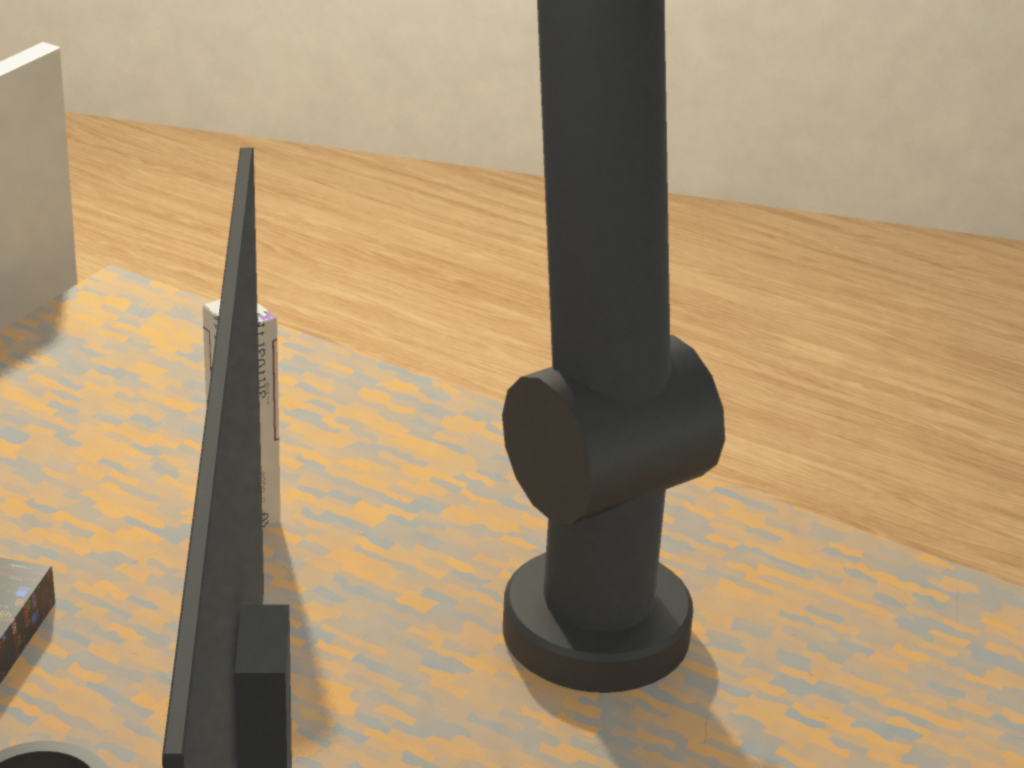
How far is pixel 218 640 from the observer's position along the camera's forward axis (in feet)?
3.08

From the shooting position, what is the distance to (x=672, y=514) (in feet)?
5.43

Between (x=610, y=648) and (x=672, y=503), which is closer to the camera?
(x=610, y=648)

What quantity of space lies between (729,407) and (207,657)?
2.32 m

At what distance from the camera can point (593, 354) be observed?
136.5 cm

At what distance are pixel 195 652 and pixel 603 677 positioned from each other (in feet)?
2.22

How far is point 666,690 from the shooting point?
4.834 ft

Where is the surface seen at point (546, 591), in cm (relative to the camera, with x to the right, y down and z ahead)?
(2.5, 14.8, 149.1)

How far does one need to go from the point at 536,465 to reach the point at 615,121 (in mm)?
251

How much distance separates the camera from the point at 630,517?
1422 millimetres

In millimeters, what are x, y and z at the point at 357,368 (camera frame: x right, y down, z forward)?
(-134, -13, 1823)

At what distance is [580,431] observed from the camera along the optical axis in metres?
1.36

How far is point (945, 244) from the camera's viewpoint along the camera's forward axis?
3.63 meters

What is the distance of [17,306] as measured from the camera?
1947mm

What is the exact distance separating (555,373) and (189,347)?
0.55 m

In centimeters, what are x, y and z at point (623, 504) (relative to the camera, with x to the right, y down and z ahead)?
(7.5, 8.1, 141.4)

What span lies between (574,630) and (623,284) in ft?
0.89

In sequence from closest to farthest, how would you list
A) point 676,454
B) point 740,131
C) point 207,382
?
point 676,454, point 207,382, point 740,131

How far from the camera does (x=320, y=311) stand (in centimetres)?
333.8

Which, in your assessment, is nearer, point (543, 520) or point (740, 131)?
point (543, 520)

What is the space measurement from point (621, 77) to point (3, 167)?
2.564 feet

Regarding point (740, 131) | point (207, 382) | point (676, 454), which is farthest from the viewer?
point (740, 131)

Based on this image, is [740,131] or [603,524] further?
[740,131]
